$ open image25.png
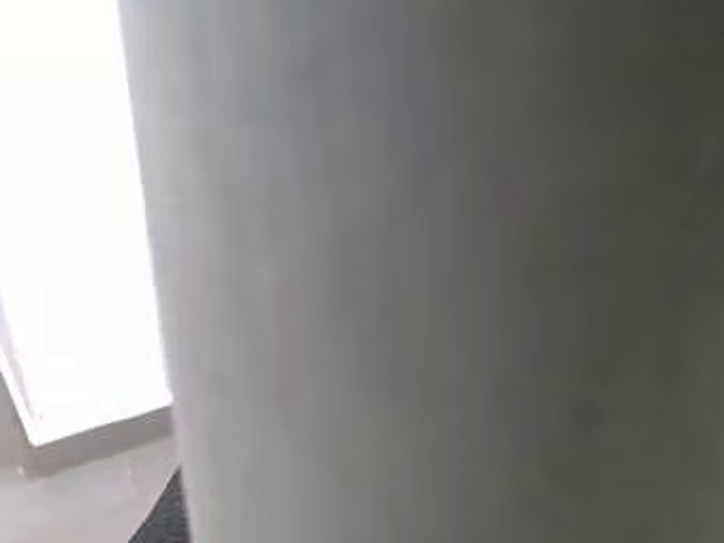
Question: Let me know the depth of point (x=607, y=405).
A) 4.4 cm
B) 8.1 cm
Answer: A

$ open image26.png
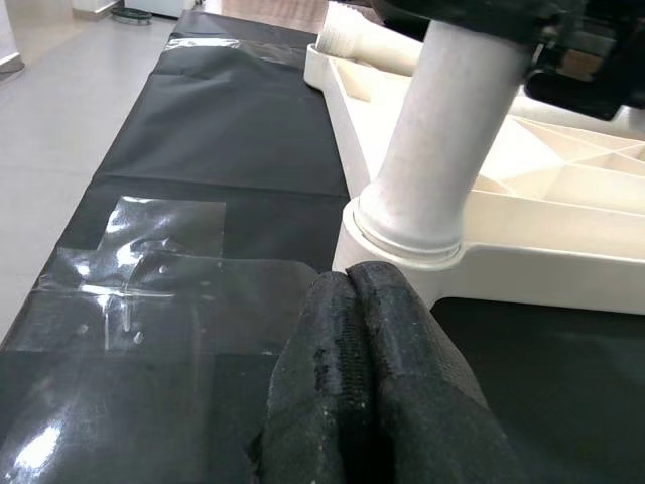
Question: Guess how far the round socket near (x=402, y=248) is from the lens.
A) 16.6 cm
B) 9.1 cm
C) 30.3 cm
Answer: A

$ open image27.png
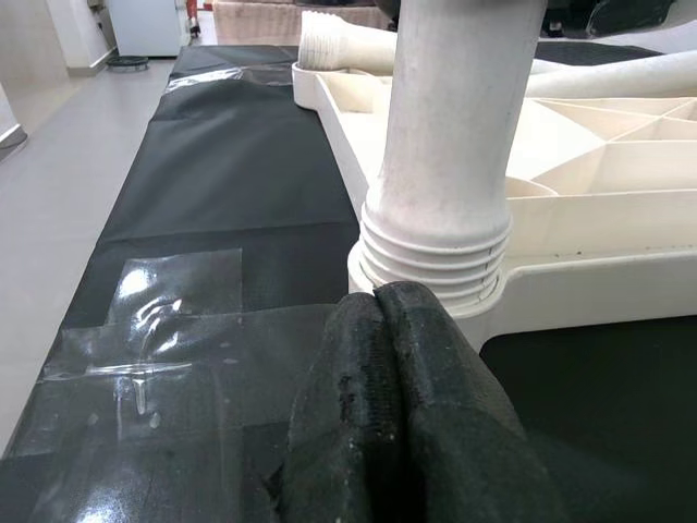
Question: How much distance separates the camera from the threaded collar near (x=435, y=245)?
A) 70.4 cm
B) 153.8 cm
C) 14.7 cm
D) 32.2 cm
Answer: C

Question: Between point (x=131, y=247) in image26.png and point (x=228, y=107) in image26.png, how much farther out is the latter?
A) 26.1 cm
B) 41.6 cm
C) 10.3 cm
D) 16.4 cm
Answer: D

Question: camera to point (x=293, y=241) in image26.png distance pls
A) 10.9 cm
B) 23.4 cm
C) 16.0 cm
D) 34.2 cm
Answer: B

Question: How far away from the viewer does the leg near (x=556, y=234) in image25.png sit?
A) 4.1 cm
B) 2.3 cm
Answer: A

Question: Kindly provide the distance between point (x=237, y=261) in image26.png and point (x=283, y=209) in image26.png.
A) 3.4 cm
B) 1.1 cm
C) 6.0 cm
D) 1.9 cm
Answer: C

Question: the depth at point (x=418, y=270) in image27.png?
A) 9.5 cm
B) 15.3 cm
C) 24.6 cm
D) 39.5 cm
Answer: B

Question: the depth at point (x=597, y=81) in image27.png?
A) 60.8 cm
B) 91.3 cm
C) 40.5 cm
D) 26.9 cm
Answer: C

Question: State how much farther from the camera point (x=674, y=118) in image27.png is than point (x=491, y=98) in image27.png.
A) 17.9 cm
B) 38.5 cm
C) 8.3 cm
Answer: A

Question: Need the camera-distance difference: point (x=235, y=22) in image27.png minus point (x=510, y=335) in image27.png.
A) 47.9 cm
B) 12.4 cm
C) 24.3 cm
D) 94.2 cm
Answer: D

